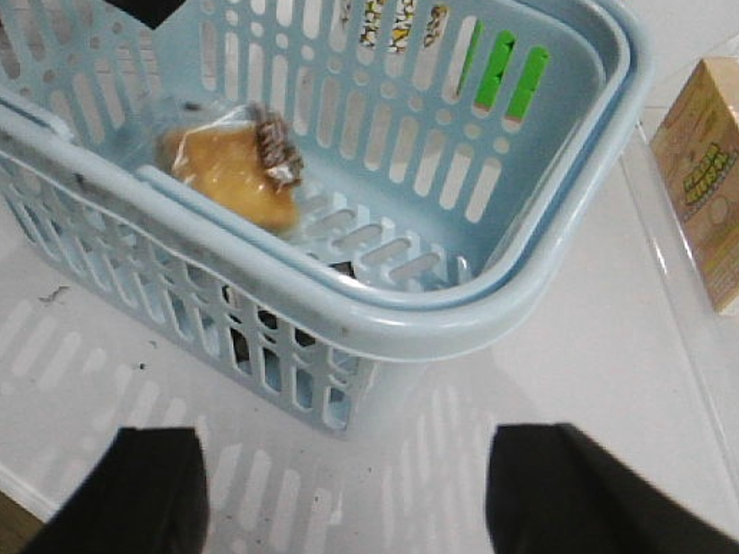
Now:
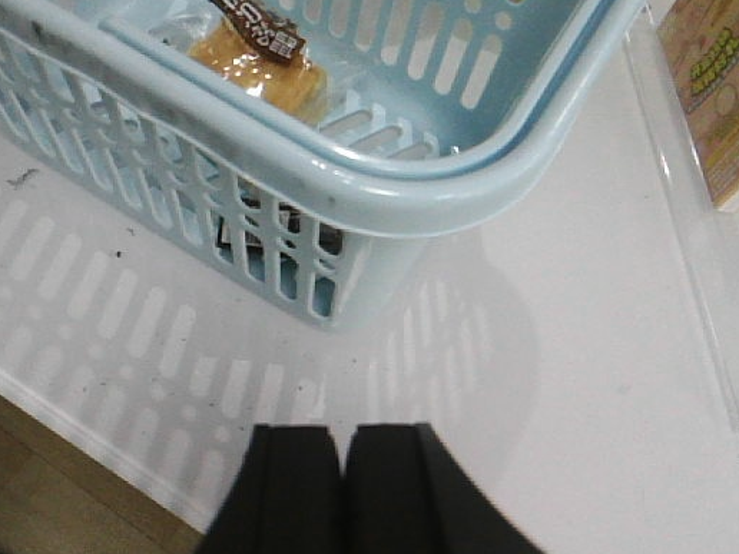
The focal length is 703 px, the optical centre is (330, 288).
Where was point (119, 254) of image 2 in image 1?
[142, 366]
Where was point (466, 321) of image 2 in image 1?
[478, 427]
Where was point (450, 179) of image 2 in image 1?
[455, 308]
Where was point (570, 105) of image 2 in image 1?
[563, 237]
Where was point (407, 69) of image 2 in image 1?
[413, 187]
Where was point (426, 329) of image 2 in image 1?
[439, 437]
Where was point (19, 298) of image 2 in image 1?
[46, 412]
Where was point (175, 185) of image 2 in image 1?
[198, 305]
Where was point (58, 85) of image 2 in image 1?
[92, 218]
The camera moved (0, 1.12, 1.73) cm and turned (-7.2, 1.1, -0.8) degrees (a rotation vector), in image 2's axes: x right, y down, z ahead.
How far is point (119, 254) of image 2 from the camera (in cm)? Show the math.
Match in image 1: (142, 366)
Lens distortion: small
Without the rotation = (142, 366) rotated by (7.2, -1.1, 0.8) degrees = (128, 275)
Disparity in y = 275 - 254 = 21 px
Pixels from centre = 275 - 288 = -13 px
Depth = (focal length · move down - pixels from centre · move ahead) / disparity = (703 · 1.12 - (-13) · 1.73) / 21 = (787.36 - (-22.49)) / 21 = 809.85 / 21 = 38.6 cm
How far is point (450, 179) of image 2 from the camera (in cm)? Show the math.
Match in image 1: (455, 308)
Lens distortion: small
Without the rotation = (455, 308) rotated by (7.2, -1.1, 0.8) degrees = (442, 221)
Disparity in y = 221 - 179 = 42 px
Pixels from centre = 221 - 288 = -67 px
Depth = (focal length · move down - pixels from centre · move ahead) / disparity = (703 · 1.12 - (-67) · 1.73) / 42 = (787.36 - (-115.91)) / 42 = 903.27 / 42 = 21.5 cm
